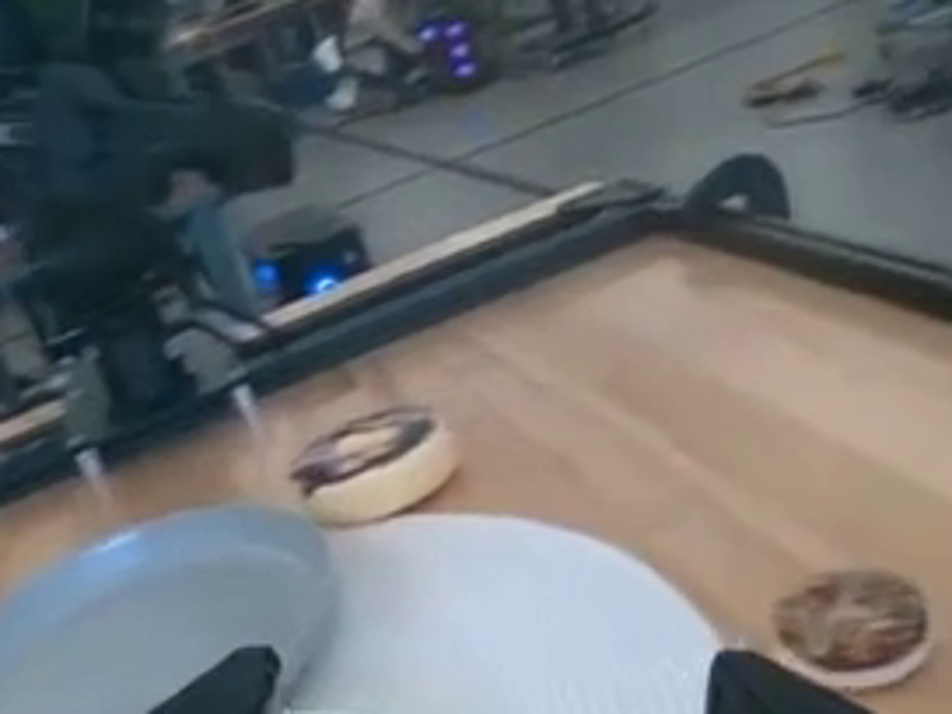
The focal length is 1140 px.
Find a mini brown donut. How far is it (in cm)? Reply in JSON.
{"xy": [859, 614], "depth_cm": 35.4}
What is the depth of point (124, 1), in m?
0.559
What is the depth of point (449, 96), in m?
4.961
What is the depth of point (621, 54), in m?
4.765
